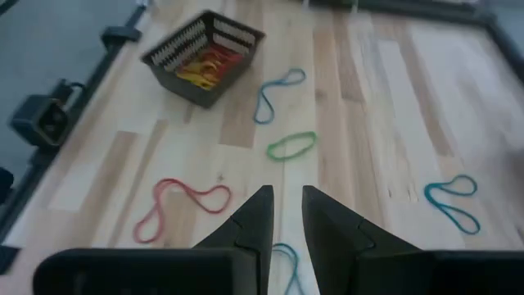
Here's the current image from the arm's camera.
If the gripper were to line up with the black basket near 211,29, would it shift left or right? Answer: left
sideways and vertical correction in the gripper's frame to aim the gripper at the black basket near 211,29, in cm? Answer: 9.7 cm left, then 8.8 cm up
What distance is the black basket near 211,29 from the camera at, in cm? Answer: about 43.3 cm
